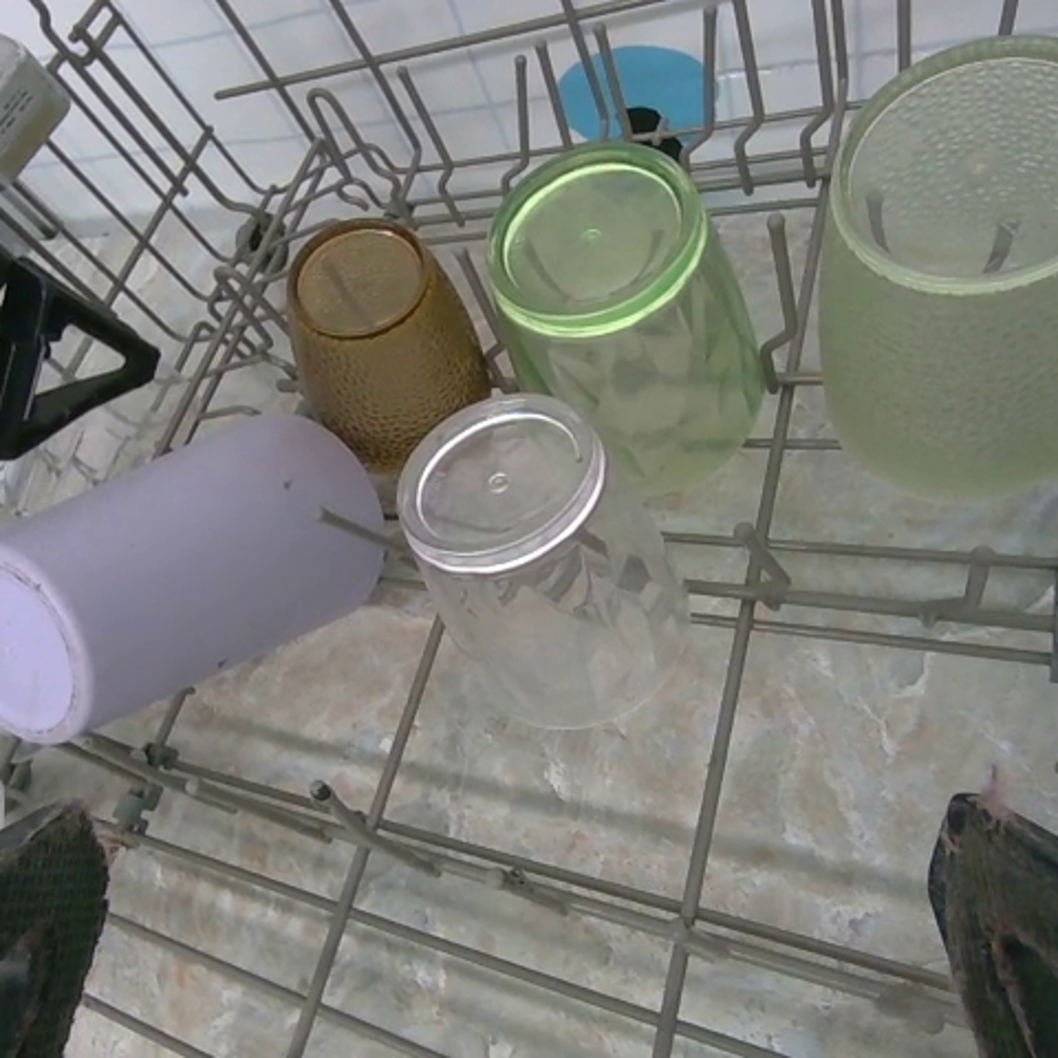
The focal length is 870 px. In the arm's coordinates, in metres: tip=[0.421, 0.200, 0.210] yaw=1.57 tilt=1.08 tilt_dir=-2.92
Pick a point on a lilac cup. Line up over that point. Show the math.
Lilac cup: at (159, 574)
Spot straight below the gripper: (779, 998)
Gap right in the image: about -0.139 m
Gap up in the image: about 0.103 m
Image right, in the arm's axes = (cos(yaw), sin(yaw)) = (cos(1.57), sin(1.57)) = (0.001, 1.000)
Image up, in the arm's axes = (-sin(yaw), cos(yaw)) = (-1.000, 0.001)
Move = gap right * image right + gap up * image up = -0.139 * (0.001, 1.000) + 0.103 * (-1.000, 0.001) = (-0.103, -0.139) m
New position = tip + move = (0.421, 0.200) + (-0.103, -0.139) = (0.318, 0.061) m
Distance to move = sqrt((-0.103)^2 + (-0.139)^2) = 0.173 m
Already lined up (within 0.02 m)? 0.173 >= 0.02, so no
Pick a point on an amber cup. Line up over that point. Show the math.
Amber cup: at (369, 309)
Spot straight below the gripper: (779, 998)
Gap right in the image: about -0.082 m
Gap up in the image: about 0.195 m
Image right, in the arm's axes = (cos(yaw), sin(yaw)) = (cos(1.57), sin(1.57)) = (0.001, 1.000)
Image up, in the arm's axes = (-sin(yaw), cos(yaw)) = (-1.000, 0.001)
Move = gap right * image right + gap up * image up = -0.082 * (0.001, 1.000) + 0.195 * (-1.000, 0.001) = (-0.195, -0.082) m
New position = tip + move = (0.421, 0.200) + (-0.195, -0.082) = (0.226, 0.118) m
Distance to move = sqrt((-0.195)^2 + (-0.082)^2) = 0.212 m
Already lined up (within 0.02 m)? 0.212 >= 0.02, so no
